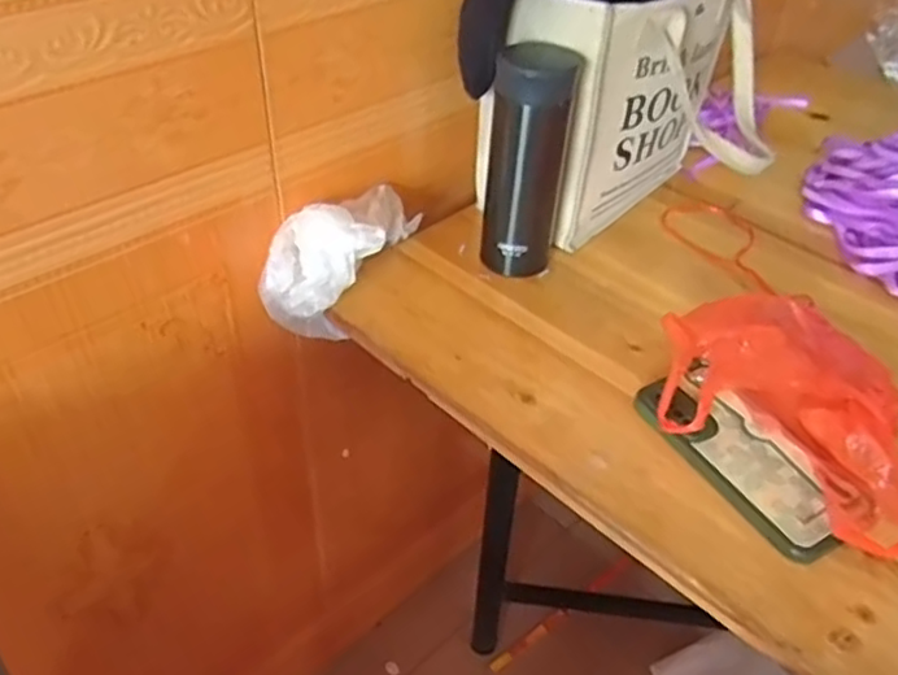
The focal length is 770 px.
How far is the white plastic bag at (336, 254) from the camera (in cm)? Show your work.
Edge pixels: (387, 184), (292, 332)
Physical size ≈ 15.7 cm
Apparent size = √((387 − 292)² + (332 − 184)²) = 176 px
Distance from the camera = focal length × physical size / apparent size = 770 × 15.7 / 176 = 68.7 cm
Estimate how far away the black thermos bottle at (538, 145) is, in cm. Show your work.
Edge pixels: (544, 41), (502, 275)
Physical size ≈ 20.5 cm
Apparent size = √((544 − 502)² + (275 − 41)²) = 238 px
Distance from the camera = focal length × physical size / apparent size = 770 × 20.5 / 238 = 66.3 cm
